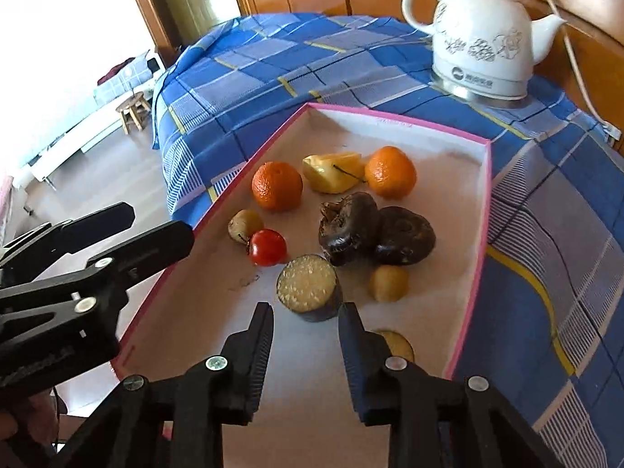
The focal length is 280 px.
With the gripper camera fixed, should the white ceramic kettle be shifted right or left to centre it horizontally? -> left
From the viewpoint of the camera, is the white ceramic kettle to the right or left of the red tomato at (266, 249)? -> right
which way does the pink-rimmed tray at (304, 452) need to move to get to the white ceramic kettle? left or right? -> right
Would carrying the pink-rimmed tray at (304, 452) to the white ceramic kettle move it farther from the camera or closer to the camera? -> farther
The white ceramic kettle remains still. In the picture, must the pink-rimmed tray at (304, 452) travel down or up to get to it? -> up
width of the red tomato at (266, 249) more than 5cm? -> no
